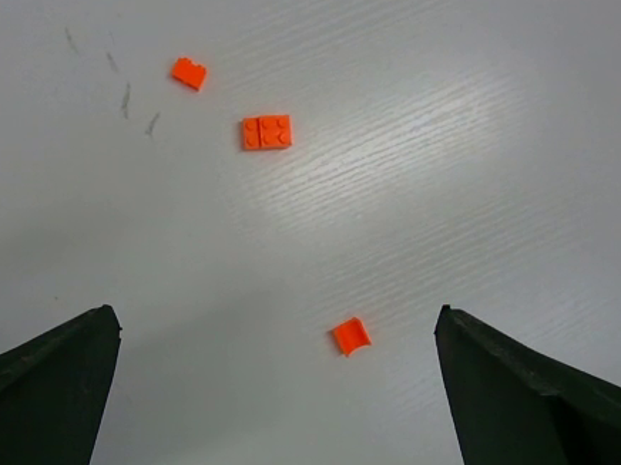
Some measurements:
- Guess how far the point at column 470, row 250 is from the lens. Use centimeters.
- About 32.2 centimeters
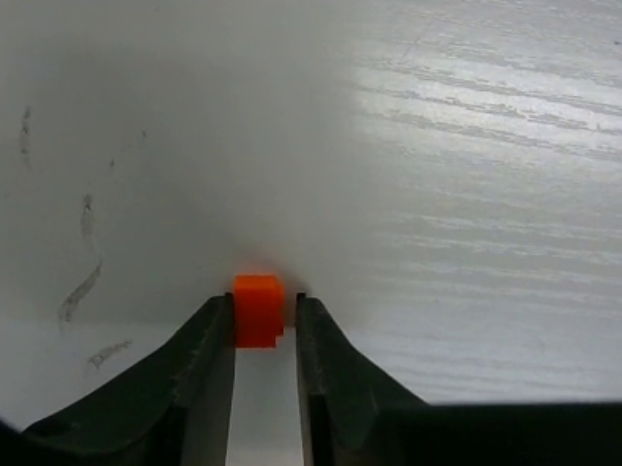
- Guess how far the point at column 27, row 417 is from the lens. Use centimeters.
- About 15.9 centimeters
